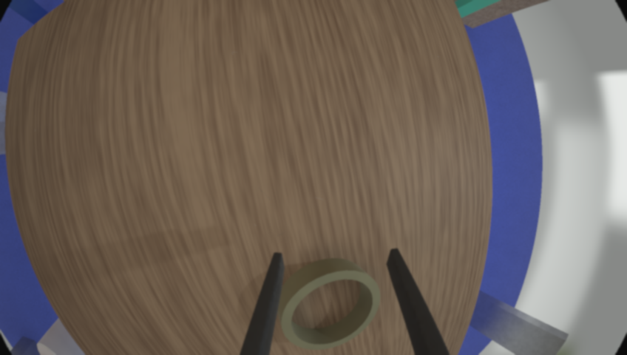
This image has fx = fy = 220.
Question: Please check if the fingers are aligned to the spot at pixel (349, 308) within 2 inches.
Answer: no

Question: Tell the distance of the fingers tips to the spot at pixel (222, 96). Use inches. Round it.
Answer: 5

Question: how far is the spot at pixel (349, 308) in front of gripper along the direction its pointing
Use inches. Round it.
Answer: 1

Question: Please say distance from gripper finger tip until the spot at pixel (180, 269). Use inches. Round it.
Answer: 5

